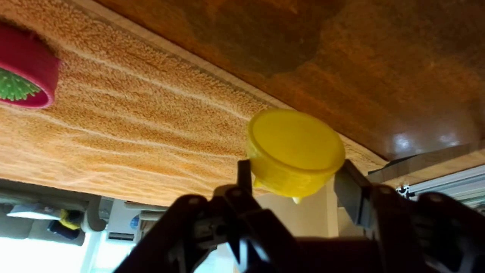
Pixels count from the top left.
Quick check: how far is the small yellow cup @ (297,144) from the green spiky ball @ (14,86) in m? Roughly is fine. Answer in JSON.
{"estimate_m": 0.19}

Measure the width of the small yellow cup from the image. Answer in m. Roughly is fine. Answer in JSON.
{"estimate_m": 0.05}

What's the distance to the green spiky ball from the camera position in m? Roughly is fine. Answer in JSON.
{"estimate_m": 0.19}

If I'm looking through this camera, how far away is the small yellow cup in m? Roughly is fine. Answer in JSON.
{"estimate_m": 0.15}

